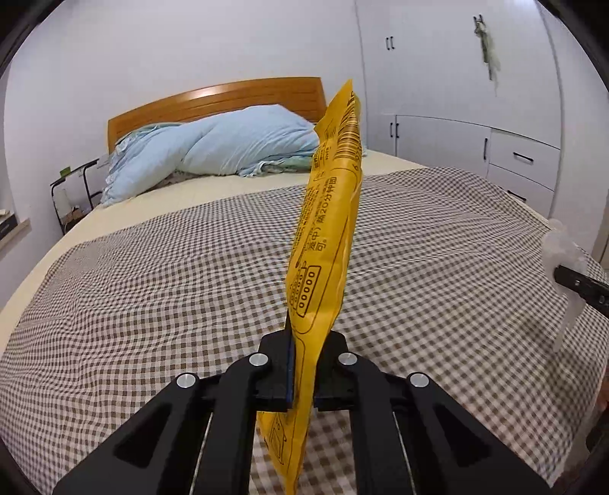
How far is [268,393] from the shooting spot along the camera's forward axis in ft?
0.214

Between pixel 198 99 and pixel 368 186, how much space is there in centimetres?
147.1

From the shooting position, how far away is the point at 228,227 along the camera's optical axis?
480 mm

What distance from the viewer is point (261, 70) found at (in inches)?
54.20

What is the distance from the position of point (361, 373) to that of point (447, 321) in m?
0.217

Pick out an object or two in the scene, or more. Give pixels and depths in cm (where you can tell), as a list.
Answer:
- wooden headboard (213, 97): 132.7 cm
- small black-framed stand (74, 172)
- yellow snack packet (327, 236): 8.7 cm
- wide bed (190, 266): 34.9 cm

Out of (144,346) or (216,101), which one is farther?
(216,101)

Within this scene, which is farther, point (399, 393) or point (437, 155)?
point (437, 155)

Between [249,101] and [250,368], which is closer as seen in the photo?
[250,368]

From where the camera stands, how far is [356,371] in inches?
2.78

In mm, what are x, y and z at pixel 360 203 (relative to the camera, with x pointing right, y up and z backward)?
(143, 127, -541)

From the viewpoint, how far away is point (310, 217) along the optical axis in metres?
0.099

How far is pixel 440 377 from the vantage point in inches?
6.63

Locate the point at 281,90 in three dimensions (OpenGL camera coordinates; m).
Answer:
(-0.148, 1.254, -1.450)

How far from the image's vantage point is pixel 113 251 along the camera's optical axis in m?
0.446

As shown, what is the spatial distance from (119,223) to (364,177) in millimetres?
860

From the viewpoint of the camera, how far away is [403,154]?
1.531m

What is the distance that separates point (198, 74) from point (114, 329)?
1.859m
